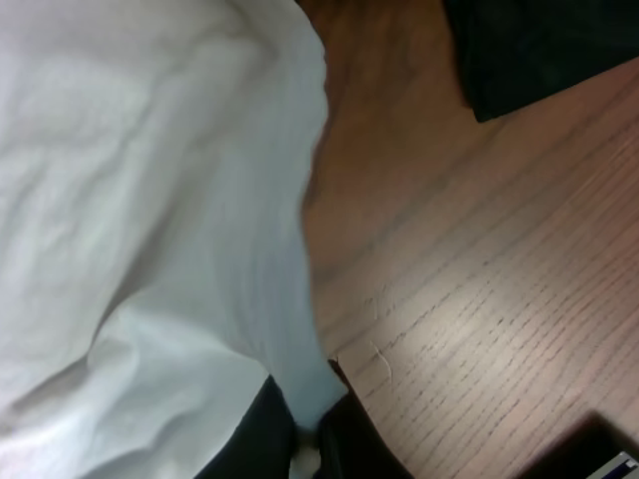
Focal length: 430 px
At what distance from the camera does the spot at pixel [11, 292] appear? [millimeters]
The spot at pixel [11, 292] sits about 241 mm away.

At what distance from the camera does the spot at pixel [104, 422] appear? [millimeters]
The spot at pixel [104, 422] sits about 254 mm away.

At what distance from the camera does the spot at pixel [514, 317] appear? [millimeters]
The spot at pixel [514, 317] sits about 235 mm away.

